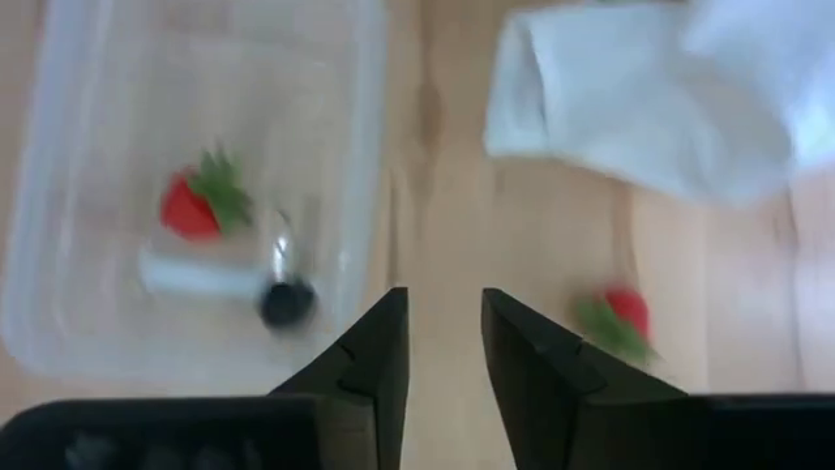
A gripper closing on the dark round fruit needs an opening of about 0.9 in.
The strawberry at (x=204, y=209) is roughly 1.4 in across.
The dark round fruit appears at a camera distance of 7.6 in.
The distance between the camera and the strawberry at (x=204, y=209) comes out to 7.4 in.
